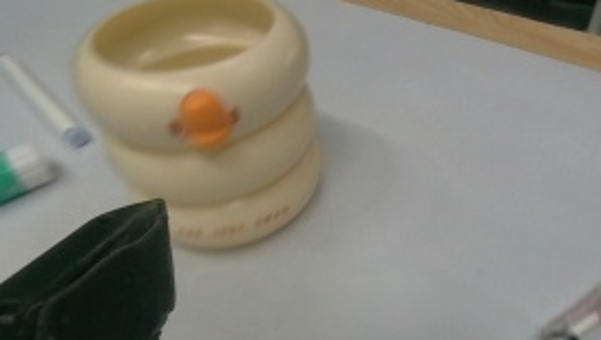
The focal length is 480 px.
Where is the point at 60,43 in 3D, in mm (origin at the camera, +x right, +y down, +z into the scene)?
(-204, -109, 443)

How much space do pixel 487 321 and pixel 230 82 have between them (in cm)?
14.9

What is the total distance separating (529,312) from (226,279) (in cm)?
14.3

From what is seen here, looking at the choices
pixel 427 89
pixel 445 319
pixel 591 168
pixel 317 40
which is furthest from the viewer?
pixel 317 40

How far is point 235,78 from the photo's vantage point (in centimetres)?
19.2

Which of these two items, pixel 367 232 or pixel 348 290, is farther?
pixel 367 232

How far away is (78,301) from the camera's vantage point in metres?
0.07

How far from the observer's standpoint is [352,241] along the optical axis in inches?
9.68

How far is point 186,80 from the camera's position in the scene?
18.8 centimetres

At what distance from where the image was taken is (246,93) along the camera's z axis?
194 mm

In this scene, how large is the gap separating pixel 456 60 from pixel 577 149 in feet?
0.40

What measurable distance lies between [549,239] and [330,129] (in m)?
0.15

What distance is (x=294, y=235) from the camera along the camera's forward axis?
9.99 inches

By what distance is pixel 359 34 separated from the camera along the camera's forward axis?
1.334 feet

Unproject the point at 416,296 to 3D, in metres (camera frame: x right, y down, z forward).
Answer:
(0.054, 0.059, 0.217)

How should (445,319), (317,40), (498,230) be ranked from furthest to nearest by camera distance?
(317,40)
(498,230)
(445,319)

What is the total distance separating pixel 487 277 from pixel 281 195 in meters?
0.11

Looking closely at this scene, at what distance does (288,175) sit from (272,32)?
0.225 ft

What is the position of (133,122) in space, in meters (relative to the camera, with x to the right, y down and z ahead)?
(-0.064, -0.018, 0.196)

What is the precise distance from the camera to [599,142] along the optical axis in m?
0.28

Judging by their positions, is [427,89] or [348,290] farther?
[427,89]

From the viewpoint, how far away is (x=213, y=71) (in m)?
0.19

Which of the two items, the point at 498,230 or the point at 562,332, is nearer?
the point at 562,332
